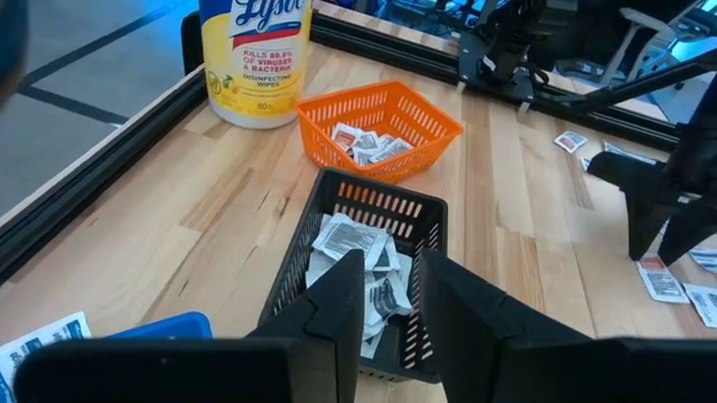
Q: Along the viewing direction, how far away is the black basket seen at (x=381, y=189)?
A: 31.7cm
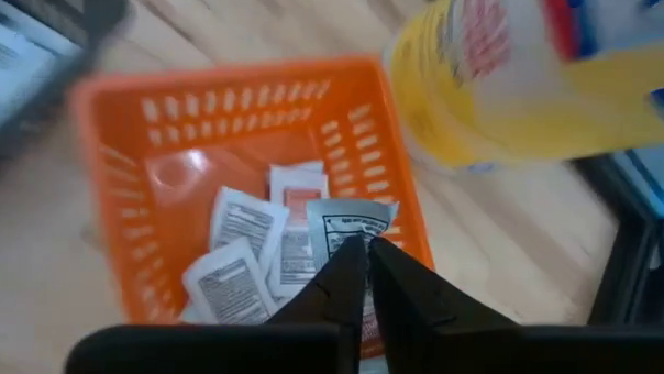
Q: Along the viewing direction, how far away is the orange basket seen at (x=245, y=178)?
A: 17.3cm
